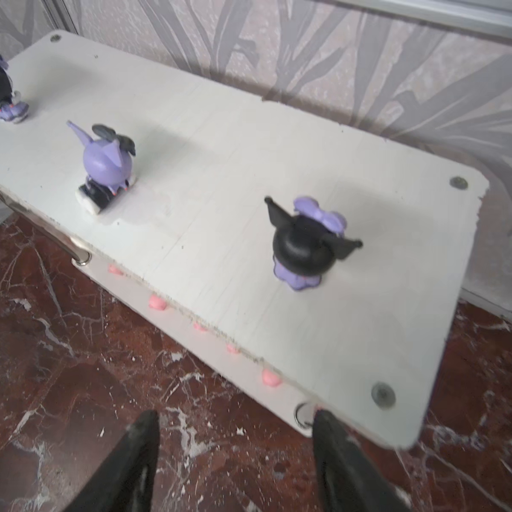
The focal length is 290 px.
side-to-side offset of the lilac bow located at [306, 205] from fingertips
In cm, please. Round it. 4 centimetres to the right
Measure how far the lilac bow located at [306, 205] sits above or below the gripper's centerline in the wrist view. In cm, please. Round it. 4 centimetres up
Wrist camera view: which way, up or down, to aim the gripper at the lilac-purple figurine located at [110, 152]? Up
Find the left/right offset of the black-and-lilac figurine located at [312, 242] relative to the tips of the gripper. In cm, please. Round it. 4 centimetres to the right
How far is the black-and-lilac figurine located at [312, 242] from where the picture was taken, in cm? Round it. Approximately 15 centimetres
Need to know: does aligning with the lilac-purple figurine located at [110, 152] require a leftward move of the jaws? Yes or no? Yes
Up or down, going by the wrist camera, to point the end effector at the black-and-lilac figurine located at [312, 242]? Up
Estimate the distance between the camera and the lilac-purple figurine located at [110, 152]. In cm, please. Round it. Approximately 20 centimetres
